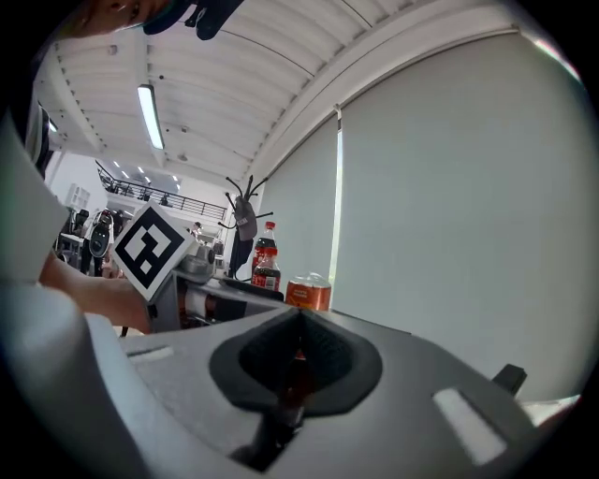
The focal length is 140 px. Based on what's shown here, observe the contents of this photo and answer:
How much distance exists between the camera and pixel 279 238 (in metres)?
1.41

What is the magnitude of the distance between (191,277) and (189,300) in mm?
20

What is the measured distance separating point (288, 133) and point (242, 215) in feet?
4.43

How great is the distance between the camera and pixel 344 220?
0.77m

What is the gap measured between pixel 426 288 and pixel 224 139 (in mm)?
2822

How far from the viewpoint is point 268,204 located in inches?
76.79

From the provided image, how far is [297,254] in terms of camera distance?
42.74 inches

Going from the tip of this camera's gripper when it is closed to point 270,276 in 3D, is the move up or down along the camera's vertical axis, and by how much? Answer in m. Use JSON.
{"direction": "down", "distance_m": 0.026}

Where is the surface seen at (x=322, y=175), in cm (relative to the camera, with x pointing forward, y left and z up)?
(102.9, -16.8, 48.4)

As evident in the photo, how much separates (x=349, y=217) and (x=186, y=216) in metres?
7.51

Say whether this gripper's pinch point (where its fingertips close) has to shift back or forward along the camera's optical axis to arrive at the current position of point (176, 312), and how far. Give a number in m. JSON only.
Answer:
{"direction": "back", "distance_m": 0.025}

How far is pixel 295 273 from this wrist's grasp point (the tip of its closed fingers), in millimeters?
977

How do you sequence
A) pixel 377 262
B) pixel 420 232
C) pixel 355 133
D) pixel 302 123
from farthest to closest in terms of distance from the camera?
pixel 302 123, pixel 355 133, pixel 377 262, pixel 420 232

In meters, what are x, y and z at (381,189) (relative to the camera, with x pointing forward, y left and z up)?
(0.611, -0.391, 0.237)

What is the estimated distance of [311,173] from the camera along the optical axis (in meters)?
1.17

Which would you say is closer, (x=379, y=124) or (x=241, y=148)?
(x=379, y=124)

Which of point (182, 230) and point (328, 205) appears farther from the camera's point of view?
point (328, 205)

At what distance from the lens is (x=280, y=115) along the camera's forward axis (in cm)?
144.5

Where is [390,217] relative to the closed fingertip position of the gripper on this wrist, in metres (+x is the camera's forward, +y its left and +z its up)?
(0.449, -0.401, 0.144)

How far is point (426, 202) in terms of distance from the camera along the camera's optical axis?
0.43 m

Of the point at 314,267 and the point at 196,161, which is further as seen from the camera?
the point at 196,161

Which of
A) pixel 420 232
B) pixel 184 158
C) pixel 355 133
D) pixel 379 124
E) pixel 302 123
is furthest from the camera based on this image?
pixel 184 158

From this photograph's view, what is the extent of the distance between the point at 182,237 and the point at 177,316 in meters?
0.06

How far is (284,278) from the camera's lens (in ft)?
3.86

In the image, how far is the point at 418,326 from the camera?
14.43 inches

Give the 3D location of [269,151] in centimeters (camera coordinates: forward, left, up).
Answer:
(185.2, 46.1, 127.6)

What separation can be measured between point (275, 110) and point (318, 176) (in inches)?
47.62
